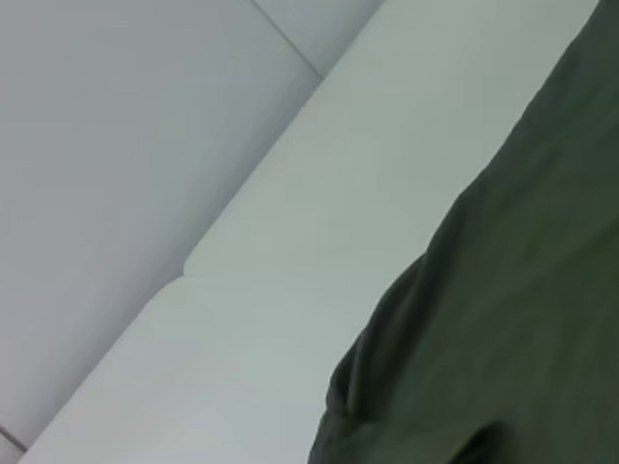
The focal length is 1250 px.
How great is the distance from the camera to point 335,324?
0.689 m

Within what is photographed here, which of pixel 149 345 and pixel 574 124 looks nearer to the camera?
pixel 574 124

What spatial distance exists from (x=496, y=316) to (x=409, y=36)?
45.4 centimetres

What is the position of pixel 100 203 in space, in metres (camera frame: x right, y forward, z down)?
(-0.158, 0.959, -0.022)

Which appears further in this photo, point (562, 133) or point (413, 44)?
point (413, 44)

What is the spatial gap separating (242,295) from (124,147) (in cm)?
20.8

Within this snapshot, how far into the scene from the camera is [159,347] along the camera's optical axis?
0.861 m

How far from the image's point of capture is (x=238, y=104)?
1.028 meters

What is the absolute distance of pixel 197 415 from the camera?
28.96 inches

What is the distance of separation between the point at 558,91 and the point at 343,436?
243 millimetres

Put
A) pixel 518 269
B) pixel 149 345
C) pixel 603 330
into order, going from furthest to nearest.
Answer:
pixel 149 345 → pixel 518 269 → pixel 603 330

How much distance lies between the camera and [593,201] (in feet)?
1.887

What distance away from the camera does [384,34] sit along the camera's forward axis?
102.1 centimetres

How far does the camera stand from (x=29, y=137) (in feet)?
3.055

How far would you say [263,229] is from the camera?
0.889m

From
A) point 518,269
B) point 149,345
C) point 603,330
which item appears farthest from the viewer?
point 149,345

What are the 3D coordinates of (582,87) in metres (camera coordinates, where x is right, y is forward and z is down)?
(0.149, 0.669, -0.079)

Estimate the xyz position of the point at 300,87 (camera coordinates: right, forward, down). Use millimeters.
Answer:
(-8, 1062, -123)

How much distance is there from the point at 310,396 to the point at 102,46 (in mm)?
421

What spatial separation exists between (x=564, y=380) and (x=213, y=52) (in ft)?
1.950

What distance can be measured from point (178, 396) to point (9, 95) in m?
0.284

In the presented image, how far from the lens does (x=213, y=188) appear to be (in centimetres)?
101.1

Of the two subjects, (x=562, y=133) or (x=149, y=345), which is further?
(x=149, y=345)
